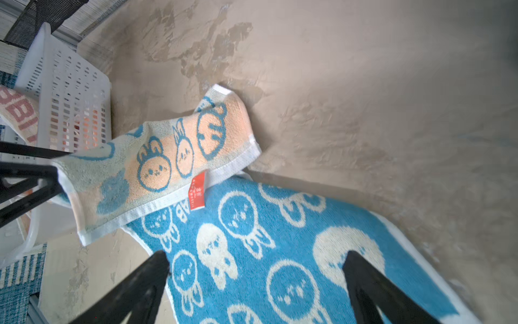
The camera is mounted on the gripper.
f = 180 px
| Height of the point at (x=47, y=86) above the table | 9.9 centimeters. |
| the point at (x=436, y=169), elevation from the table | 0.0 centimeters. |
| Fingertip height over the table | 8.5 centimeters. |
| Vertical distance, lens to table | 17.1 centimeters. |
